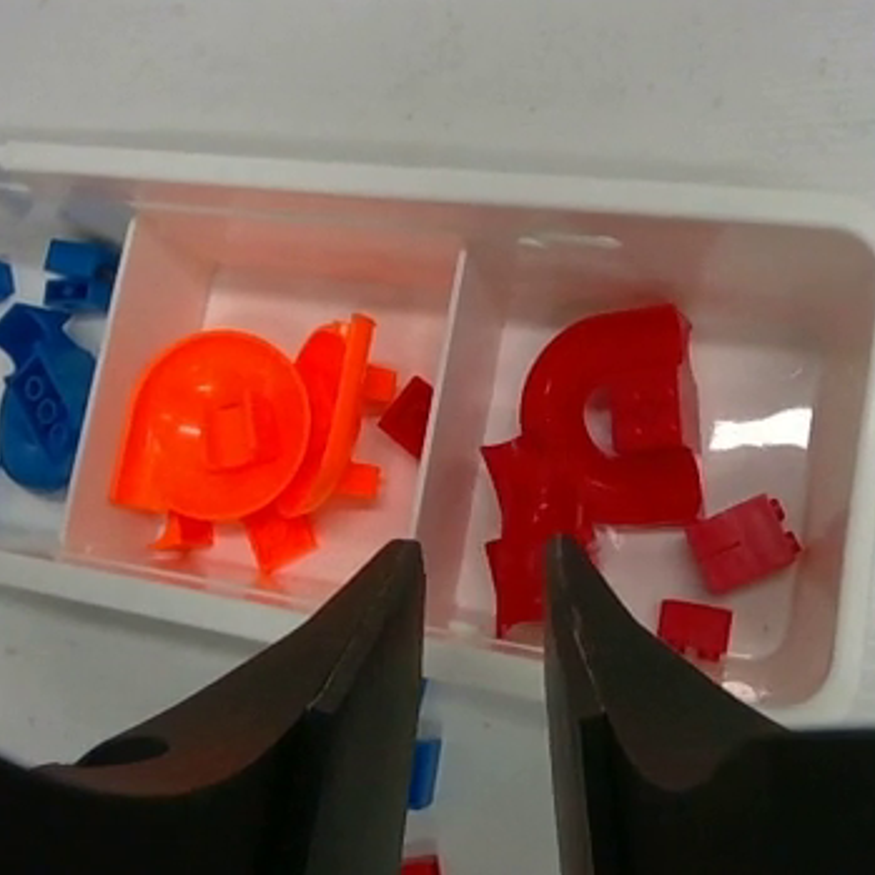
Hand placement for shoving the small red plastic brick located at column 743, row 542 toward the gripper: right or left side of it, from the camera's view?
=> Right
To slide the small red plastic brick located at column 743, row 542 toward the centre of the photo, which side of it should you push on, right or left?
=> Right
